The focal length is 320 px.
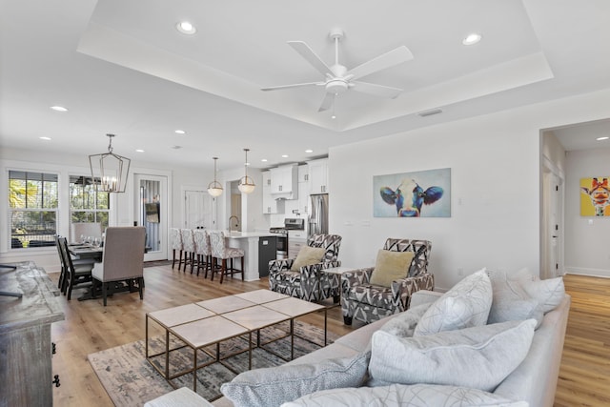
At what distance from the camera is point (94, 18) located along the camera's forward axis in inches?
98.8

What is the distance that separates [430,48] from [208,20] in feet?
6.58

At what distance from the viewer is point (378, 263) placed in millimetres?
3643

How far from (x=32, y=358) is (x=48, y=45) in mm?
2402

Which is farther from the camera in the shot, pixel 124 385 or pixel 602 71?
pixel 602 71

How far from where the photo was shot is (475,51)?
10.0 ft

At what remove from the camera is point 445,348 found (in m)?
0.94

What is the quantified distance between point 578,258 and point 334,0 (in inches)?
282

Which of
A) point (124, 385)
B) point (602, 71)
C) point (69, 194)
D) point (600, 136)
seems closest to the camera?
point (124, 385)

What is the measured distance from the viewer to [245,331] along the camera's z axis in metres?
2.16

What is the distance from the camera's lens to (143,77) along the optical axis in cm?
301

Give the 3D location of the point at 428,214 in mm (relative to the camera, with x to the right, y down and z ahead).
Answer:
(1860, 172, 4750)

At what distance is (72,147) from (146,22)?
478cm

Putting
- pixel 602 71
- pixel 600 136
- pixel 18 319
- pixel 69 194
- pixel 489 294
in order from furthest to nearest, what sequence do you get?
pixel 69 194, pixel 600 136, pixel 602 71, pixel 489 294, pixel 18 319

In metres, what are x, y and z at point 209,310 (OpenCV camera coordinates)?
(-0.79, 0.88, 2.60)

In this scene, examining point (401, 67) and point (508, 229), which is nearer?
point (401, 67)

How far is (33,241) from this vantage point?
6.39 meters

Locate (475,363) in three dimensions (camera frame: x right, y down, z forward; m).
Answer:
(0.49, 0.46, 0.91)

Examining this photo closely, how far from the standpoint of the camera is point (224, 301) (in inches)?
112

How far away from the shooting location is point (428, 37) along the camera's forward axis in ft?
9.15

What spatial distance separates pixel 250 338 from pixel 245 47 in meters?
2.51

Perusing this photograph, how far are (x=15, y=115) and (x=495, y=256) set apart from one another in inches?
259

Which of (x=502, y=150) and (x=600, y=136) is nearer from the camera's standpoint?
(x=502, y=150)
